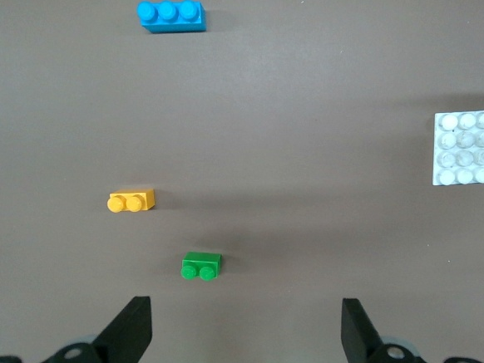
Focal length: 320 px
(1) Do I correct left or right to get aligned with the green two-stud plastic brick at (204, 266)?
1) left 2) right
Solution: 1
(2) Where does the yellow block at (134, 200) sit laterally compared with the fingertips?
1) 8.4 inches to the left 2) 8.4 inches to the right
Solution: 1
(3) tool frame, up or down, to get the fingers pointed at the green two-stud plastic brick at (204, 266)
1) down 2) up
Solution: 1
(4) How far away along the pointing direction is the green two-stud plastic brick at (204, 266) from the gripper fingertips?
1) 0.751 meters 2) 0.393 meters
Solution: 2
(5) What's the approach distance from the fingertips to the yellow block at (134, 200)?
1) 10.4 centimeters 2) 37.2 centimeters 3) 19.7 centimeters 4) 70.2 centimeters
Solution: 2
